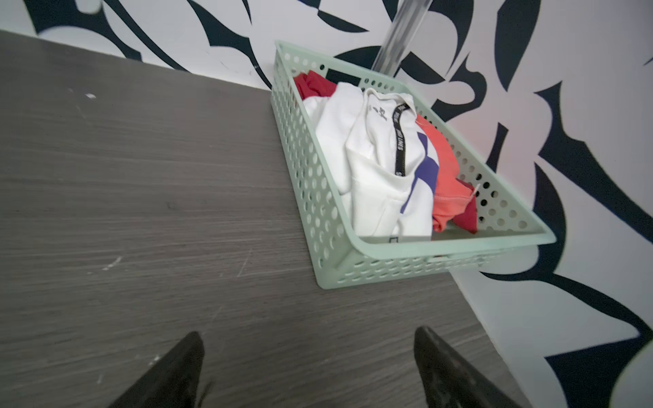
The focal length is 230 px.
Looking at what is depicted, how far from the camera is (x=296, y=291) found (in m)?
0.20

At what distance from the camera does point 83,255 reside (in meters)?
0.16

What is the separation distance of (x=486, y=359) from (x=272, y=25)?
49.3 centimetres

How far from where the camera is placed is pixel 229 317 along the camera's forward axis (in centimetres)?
16.8

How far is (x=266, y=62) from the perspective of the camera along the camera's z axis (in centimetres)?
40.1

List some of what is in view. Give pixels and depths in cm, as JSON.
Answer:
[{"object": "red-orange t-shirt", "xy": [445, 165], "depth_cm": 25.6}, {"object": "green basket", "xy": [317, 198], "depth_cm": 20.2}, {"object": "white t-shirt", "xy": [374, 165], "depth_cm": 19.5}]

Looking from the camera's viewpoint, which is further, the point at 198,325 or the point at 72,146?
the point at 72,146

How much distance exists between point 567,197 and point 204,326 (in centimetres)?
35.9

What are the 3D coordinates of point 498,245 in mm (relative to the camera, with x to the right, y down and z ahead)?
(158, 31, 194)

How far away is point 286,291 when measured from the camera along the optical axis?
0.634ft

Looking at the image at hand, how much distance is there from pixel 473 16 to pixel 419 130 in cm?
20.6

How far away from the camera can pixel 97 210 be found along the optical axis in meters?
0.18

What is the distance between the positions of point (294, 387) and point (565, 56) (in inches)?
15.46

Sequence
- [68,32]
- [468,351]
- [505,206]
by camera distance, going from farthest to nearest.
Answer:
[68,32], [505,206], [468,351]

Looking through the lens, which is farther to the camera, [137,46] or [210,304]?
[137,46]

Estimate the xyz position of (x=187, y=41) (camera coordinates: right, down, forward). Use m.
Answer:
(-0.196, -0.240, 0.354)

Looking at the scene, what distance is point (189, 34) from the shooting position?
0.35 m

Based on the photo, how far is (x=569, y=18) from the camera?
0.24 m
